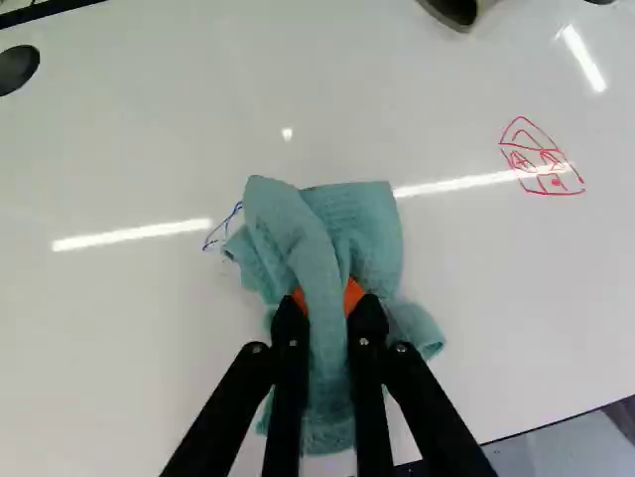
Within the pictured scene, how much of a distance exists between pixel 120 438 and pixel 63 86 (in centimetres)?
39.5

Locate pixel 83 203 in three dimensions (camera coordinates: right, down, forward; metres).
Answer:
(-0.248, -0.045, 0.236)

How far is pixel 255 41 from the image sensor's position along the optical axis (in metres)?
0.289

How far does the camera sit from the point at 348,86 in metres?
0.271

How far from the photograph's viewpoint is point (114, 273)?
21.8 cm

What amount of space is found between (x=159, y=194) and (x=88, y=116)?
5.65 inches

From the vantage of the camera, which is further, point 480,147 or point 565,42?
point 565,42

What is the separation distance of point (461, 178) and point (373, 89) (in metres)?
0.141

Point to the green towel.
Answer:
[315, 244]

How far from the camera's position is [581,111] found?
0.262 meters

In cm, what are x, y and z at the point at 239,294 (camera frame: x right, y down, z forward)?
(-7.7, 4.2, 21.0)

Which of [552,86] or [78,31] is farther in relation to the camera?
[78,31]

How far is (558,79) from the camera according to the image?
0.895 feet

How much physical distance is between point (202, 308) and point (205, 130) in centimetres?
18.9

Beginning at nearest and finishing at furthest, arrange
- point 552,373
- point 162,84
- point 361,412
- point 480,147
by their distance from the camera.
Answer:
point 361,412 < point 552,373 < point 480,147 < point 162,84

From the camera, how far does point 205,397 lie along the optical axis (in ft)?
0.622

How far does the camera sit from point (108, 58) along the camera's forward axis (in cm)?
28.4

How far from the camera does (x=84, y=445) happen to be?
0.180 meters
